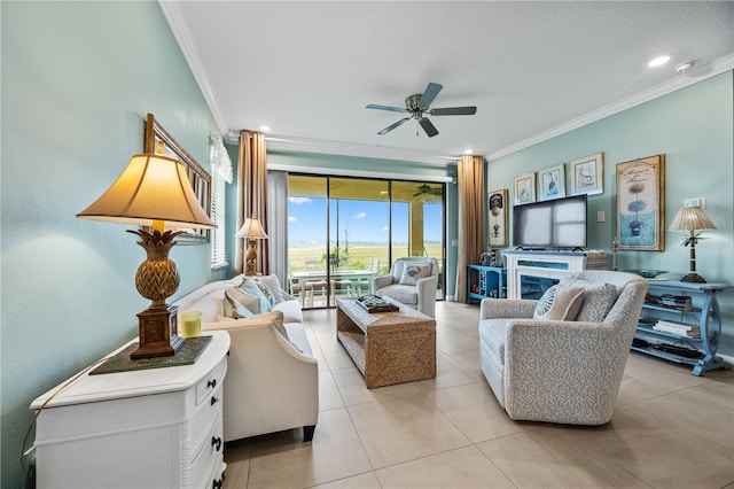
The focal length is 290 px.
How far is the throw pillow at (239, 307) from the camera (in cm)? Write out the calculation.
Opposite edges: (224, 292), (252, 316)
Actual size ~ 23.9 cm
Size in the image = sqrt((252 - 224)**2 + (316 - 292)**2) = 37 px
Distance from the camera = focal length * actual size / size in the image = 290 * 23.9 / 37 = 187.3 cm
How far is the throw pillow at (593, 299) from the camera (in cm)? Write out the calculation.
Opposite edges: (574, 285), (614, 285)
Actual size ~ 24.9 cm
Size in the image = 614 - 574 = 40 px
Distance from the camera = focal length * actual size / size in the image = 290 * 24.9 / 40 = 180.5 cm
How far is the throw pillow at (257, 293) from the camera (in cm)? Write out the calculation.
Opposite edges: (244, 279), (269, 311)
Actual size ~ 33.4 cm
Size in the image = sqrt((269 - 244)**2 + (311 - 279)**2) = 41 px
Distance from the camera = focal length * actual size / size in the image = 290 * 33.4 / 41 = 236.2 cm
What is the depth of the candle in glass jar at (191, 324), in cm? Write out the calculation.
Opposite edges: (189, 311), (189, 338)
Actual size ~ 12.3 cm
Size in the image = 338 - 311 = 27 px
Distance from the camera = focal length * actual size / size in the image = 290 * 12.3 / 27 = 132.1 cm
